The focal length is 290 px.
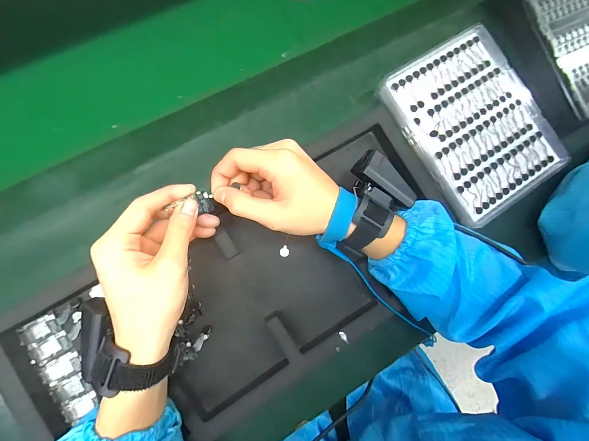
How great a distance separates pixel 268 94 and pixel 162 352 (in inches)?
12.20

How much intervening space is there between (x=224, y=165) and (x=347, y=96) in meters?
0.211

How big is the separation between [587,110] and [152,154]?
54.9 cm

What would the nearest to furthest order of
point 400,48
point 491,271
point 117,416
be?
point 117,416 → point 491,271 → point 400,48

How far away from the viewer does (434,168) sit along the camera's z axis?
0.361m

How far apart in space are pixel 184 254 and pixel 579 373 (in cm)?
30.6

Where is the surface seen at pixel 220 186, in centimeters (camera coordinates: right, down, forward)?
(-6.6, -3.0, 26.0)

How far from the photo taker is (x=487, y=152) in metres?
0.369

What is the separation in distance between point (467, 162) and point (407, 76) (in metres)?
0.130

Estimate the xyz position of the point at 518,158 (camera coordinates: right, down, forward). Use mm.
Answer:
(288, -80, 374)

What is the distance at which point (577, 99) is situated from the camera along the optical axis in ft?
1.248

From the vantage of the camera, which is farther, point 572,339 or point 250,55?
point 250,55

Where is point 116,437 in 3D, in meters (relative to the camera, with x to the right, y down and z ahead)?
(-0.135, 0.165, 0.218)

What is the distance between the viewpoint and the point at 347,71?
38.6cm

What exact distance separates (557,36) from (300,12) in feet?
1.116

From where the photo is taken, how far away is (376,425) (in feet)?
1.000

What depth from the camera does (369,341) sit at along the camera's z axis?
33.3cm

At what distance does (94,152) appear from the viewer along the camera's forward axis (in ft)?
1.106

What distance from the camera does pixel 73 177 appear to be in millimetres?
331

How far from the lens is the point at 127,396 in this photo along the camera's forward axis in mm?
221

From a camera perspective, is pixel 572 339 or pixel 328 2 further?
pixel 328 2

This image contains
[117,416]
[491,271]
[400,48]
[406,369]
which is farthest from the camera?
[406,369]

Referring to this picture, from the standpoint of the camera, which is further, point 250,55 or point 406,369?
point 406,369
